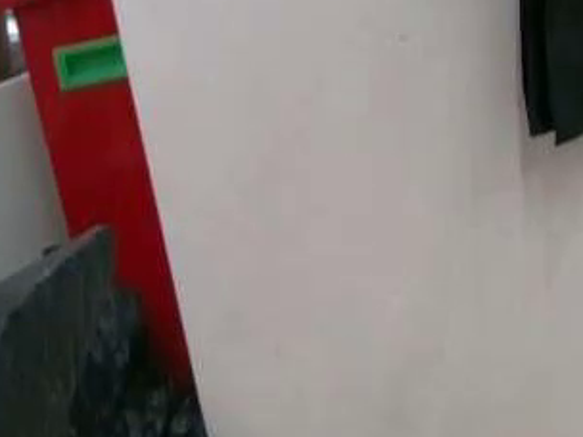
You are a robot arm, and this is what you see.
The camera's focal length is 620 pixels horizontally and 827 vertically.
Relative to the camera, the spot at pixel (578, 137) sits at a depth of five hundred ninety-two millimetres.
In this image, the spot at pixel (20, 244) is behind the spot at pixel (451, 303) by roughly one hundred ninety millimetres.
The spot at pixel (355, 334) sits seven hundred six millimetres from the camera.
Out of the spot at pixel (242, 292) and the spot at pixel (48, 211), the one further from the camera is the spot at pixel (48, 211).
The spot at pixel (66, 194) has a depth from the camera of eight hundred nineteen millimetres.
